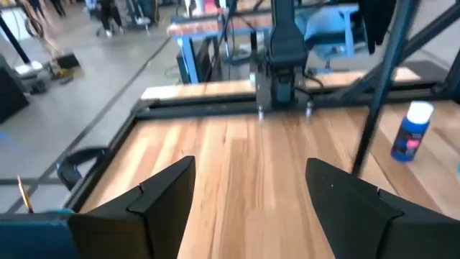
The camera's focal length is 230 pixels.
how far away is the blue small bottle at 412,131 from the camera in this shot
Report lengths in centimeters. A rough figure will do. Roughly 35 cm
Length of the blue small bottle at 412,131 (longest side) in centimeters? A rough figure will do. Roughly 10 cm
